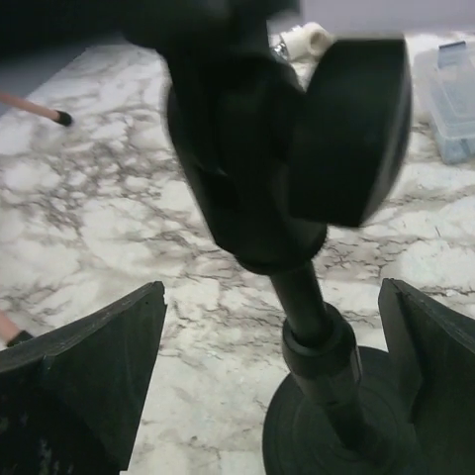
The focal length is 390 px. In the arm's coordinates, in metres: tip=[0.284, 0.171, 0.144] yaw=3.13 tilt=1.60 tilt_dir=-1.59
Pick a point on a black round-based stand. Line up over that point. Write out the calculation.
Black round-based stand: pixel (301, 444)
Going straight down, the gripper lands at: (326, 407)
Error right in the picture ≈ -0.014 m
Error up in the picture ≈ -0.024 m
Picture right, in the arm's axes = (cos(yaw), sin(yaw)) = (cos(3.13), sin(3.13)) = (-1.000, 0.012)
Picture up, in the arm's axes = (-sin(yaw), cos(yaw)) = (-0.012, -1.000)
Move = error right * picture right + error up * picture up = -0.014 * (-1.000, 0.012) + (-0.024) * (-0.012, -1.000) = (0.014, 0.024) m
Target = tip + move = (0.284, 0.171) + (0.014, 0.024) = (0.298, 0.195) m
Length of the move = sqrt(0.014^2 + 0.024^2) = 0.028 m
Already lined up (within 0.02 m)? 0.028 >= 0.02, so no
